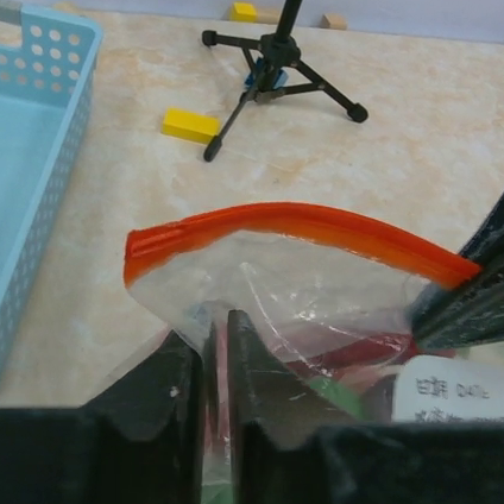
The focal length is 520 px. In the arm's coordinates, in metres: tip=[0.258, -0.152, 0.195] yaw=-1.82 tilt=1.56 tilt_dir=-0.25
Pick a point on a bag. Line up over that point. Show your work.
Bag: at (296, 291)
Going straight down, the gripper lands at: (213, 322)
Offset right in the picture ≈ 0.022 m
Offset up in the picture ≈ 0.006 m
Picture right, in the arm's axes = (cos(yaw), sin(yaw)) = (cos(-1.82), sin(-1.82)) = (-0.247, -0.969)
Picture up, in the arm's axes = (-sin(yaw), cos(yaw)) = (0.969, -0.247)
Move = offset right · picture right + offset up · picture up = 0.022 · (-0.247, -0.969) + 0.006 · (0.969, -0.247) = (0.000, -0.023) m
Target = tip + move = (0.258, -0.152) + (0.000, -0.023) = (0.258, -0.175) m
Length of the move = √(0.000² + (-0.023)²) = 0.023 m
Lined up already (within 0.02 m)? 0.023 ≥ 0.02, so no
